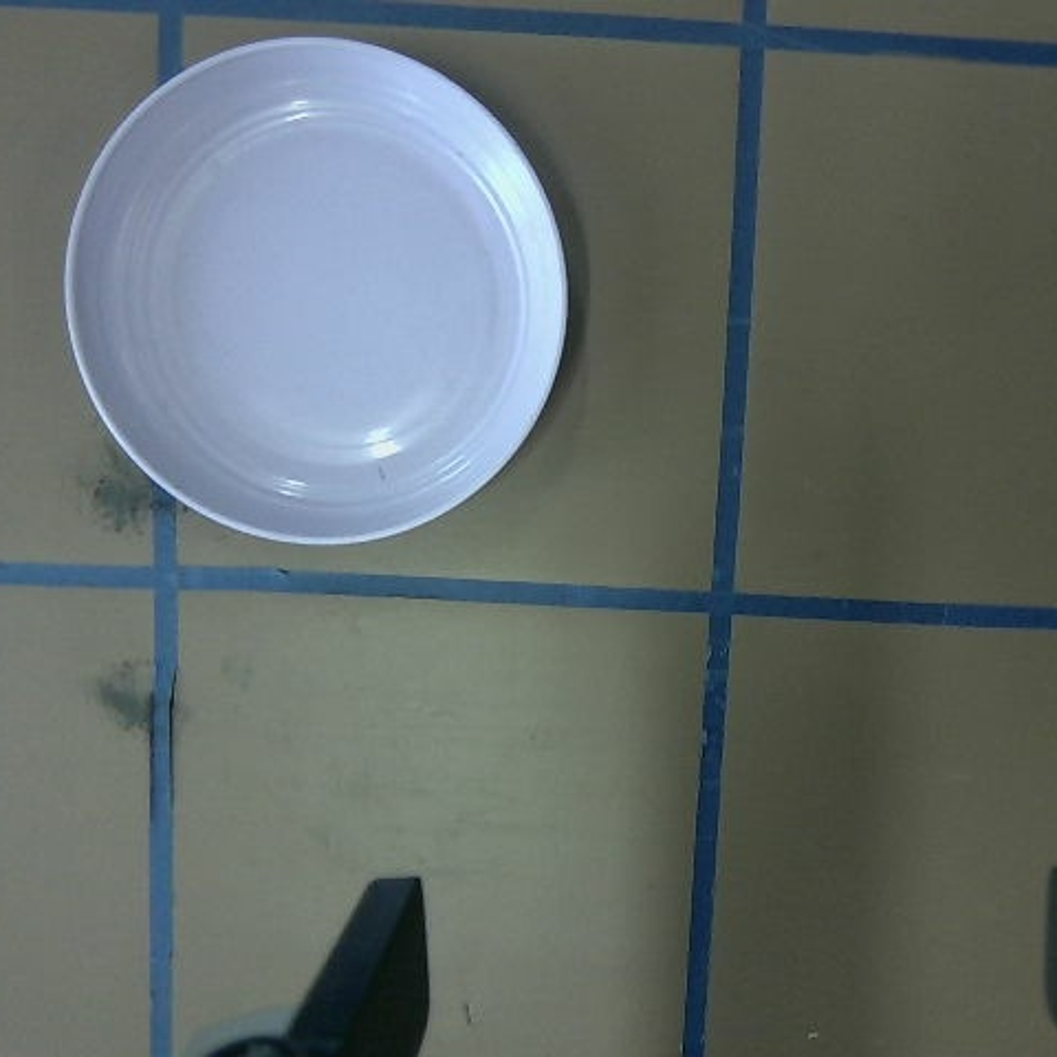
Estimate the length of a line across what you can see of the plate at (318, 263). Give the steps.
Physical span ≈ 19.7 cm
Edge pixels: (64, 290), (564, 290)
Span in the image = 564 - 64 = 500 px
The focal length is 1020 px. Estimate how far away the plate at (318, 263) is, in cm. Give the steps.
Depth = focal length * physical span / span in the image = 1020 * 19.7 / 500 = 40.2 cm
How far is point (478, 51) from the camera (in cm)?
41.8
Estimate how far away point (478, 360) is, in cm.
42.6
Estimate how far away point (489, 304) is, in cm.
42.4
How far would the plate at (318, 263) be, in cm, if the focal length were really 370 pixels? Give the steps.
Depth = focal length * physical span / span in the image = 370 * 19.7 / 500 = 14.6 cm
